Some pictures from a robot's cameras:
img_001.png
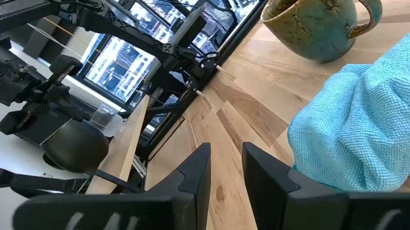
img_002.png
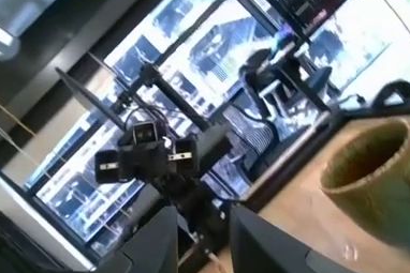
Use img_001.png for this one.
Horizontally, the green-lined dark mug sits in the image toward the right.
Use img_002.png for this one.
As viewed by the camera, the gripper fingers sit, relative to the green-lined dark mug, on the left.
